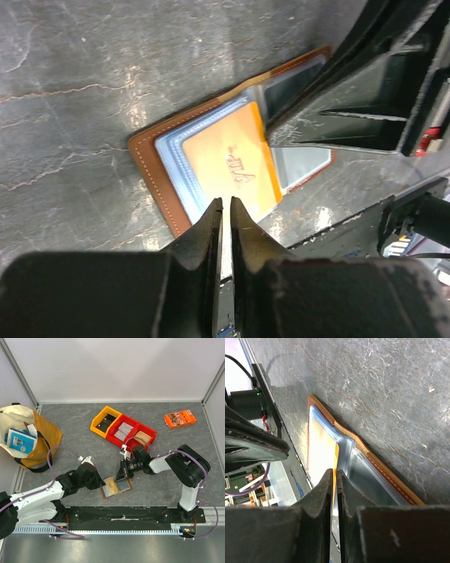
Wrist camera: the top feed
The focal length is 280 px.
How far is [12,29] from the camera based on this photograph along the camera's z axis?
0.348 feet

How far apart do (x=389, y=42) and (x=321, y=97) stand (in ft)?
0.136

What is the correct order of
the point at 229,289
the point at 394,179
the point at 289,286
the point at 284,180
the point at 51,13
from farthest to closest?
the point at 394,179, the point at 229,289, the point at 284,180, the point at 51,13, the point at 289,286

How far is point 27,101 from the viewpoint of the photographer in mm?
116

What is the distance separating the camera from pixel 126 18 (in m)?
0.126

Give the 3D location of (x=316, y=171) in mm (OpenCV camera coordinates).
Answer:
(81, 2, 254)

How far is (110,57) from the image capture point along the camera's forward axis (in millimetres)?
128

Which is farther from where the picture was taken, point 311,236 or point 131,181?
point 311,236

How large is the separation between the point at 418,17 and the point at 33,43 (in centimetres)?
16.9

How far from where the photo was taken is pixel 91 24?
0.120 metres

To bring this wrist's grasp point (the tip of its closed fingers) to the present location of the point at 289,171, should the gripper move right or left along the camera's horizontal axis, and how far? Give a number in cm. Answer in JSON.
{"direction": "right", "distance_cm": 4.9}

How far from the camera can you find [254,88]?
0.175m

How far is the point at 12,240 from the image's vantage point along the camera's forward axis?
0.131 m

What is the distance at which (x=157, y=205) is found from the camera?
17.0cm

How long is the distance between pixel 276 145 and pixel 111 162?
3.89 inches

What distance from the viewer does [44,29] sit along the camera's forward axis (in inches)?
4.39

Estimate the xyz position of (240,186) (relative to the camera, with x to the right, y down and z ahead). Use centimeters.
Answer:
(0.8, 1.1, 18.7)

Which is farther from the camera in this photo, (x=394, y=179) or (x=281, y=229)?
(x=394, y=179)

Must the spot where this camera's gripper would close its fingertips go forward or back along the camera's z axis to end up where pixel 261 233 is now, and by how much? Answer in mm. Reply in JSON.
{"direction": "back", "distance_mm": 53}

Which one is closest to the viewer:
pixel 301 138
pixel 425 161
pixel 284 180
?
pixel 301 138

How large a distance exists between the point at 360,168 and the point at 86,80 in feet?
0.904

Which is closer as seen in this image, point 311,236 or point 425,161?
point 311,236

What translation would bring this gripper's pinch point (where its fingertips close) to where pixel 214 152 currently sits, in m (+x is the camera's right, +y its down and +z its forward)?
(-0.007, -0.030, 0.018)

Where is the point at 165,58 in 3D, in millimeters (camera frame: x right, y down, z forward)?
(-33, -58, 143)

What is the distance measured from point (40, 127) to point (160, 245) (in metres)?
0.099

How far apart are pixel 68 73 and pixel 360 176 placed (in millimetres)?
290

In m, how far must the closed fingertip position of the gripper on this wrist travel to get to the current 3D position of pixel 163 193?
0.041
